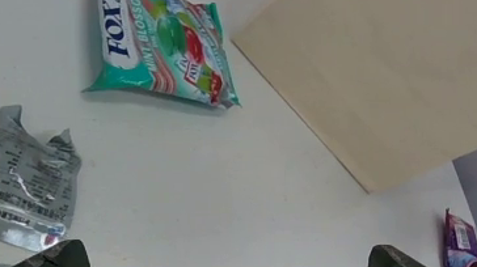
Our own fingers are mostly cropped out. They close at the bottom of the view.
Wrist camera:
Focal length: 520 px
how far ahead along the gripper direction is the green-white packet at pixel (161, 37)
approximately 34.2 cm
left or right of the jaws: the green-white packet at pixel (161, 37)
left
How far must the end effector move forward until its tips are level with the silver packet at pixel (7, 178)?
approximately 16.7 cm
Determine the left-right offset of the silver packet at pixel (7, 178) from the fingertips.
16.9 cm left
